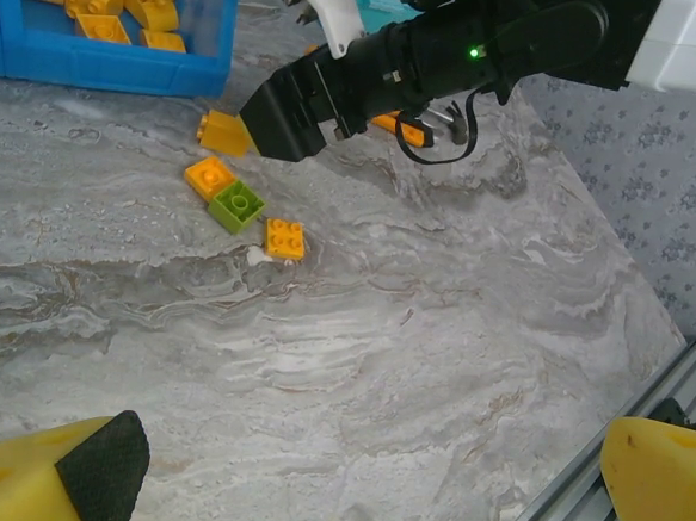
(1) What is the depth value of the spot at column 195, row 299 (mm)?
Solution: It's 348 mm away.
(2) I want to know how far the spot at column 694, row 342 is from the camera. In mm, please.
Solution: Around 683 mm.
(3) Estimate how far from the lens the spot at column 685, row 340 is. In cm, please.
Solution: I'd estimate 72.2 cm.
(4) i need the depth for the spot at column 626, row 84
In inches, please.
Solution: Around 10.2 in.
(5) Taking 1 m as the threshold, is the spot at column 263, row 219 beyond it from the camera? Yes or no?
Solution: no
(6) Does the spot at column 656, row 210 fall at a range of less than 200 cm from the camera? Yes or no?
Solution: yes
